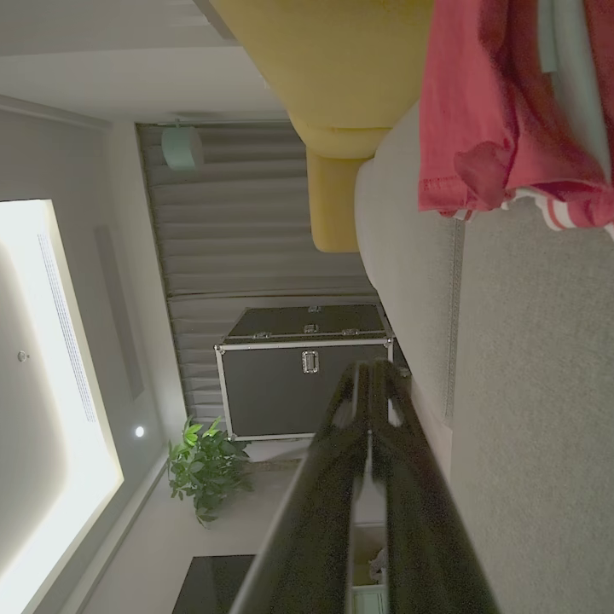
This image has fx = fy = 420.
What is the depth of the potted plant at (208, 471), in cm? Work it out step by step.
Physical size ≈ 60.8 cm
Endpoints: (181, 442), (231, 496)
Size in pixels = √((231 - 181)² + (496 - 442)²) = 74 px
Depth = focal length · physical size / size in pixels = 420 · 60.8 / 74 = 345.1 cm
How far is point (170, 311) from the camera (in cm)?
377.8
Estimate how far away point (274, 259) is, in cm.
365.4
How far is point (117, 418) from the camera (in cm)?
337.6
